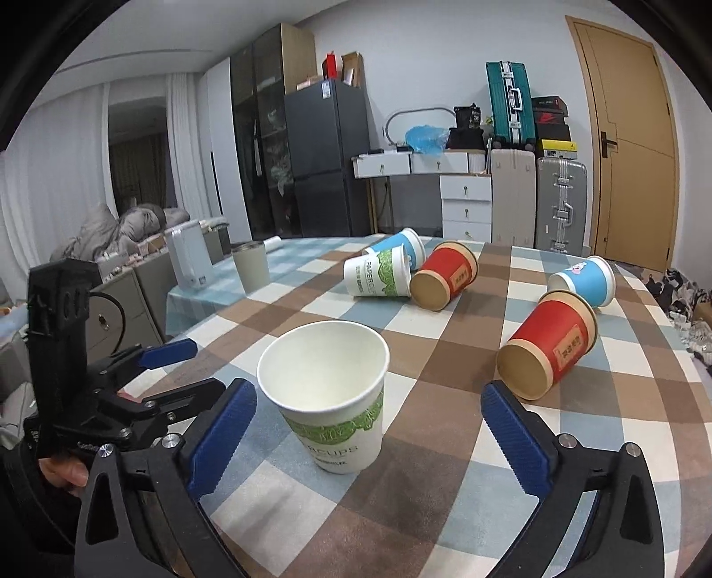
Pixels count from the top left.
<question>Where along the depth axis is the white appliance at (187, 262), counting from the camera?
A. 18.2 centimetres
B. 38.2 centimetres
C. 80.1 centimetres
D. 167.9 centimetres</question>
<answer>C</answer>
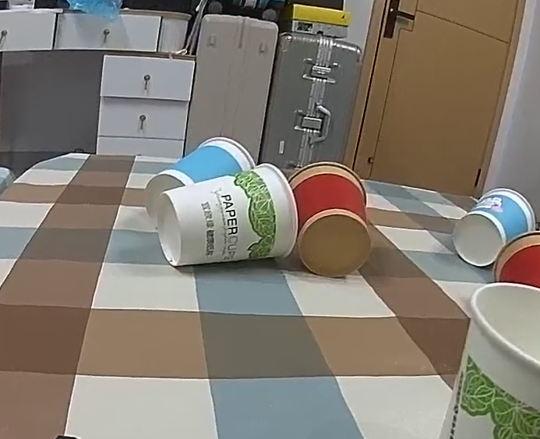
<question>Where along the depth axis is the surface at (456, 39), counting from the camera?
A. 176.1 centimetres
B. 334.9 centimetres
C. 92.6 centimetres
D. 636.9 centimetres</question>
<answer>B</answer>
